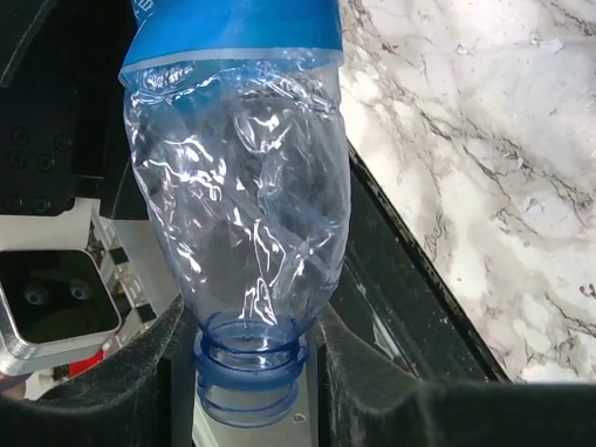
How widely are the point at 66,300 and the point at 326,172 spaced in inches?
4.52

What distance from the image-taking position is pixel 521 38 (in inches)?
11.14

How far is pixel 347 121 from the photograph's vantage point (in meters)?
0.390

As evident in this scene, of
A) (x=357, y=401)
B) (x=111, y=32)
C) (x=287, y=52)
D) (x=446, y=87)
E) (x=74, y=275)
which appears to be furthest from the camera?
(x=446, y=87)

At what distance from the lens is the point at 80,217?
18.0 centimetres

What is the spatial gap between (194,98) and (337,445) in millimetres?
80

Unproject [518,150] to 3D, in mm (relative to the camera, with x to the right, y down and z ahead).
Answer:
(140, -46, 298)

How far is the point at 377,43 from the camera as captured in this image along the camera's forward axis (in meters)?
0.353

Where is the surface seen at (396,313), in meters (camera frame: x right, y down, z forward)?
(0.085, 0.077, 0.398)

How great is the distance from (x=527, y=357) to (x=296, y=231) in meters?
0.282

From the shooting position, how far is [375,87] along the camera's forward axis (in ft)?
1.192

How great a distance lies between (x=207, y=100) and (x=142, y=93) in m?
0.017

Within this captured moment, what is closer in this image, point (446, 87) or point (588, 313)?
point (588, 313)

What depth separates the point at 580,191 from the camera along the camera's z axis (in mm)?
279

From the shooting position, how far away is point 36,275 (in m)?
0.164

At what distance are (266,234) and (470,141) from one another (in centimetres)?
25.2

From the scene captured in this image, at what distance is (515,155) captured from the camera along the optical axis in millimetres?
300

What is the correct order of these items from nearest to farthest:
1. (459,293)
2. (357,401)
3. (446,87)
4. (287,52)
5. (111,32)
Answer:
1. (357,401)
2. (287,52)
3. (111,32)
4. (446,87)
5. (459,293)

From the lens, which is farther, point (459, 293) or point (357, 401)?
point (459, 293)

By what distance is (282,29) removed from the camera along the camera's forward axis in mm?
104

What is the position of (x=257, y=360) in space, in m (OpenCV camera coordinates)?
(-0.010, 0.035, 0.115)

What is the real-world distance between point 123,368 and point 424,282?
1.046 feet

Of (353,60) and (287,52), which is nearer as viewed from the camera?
(287,52)
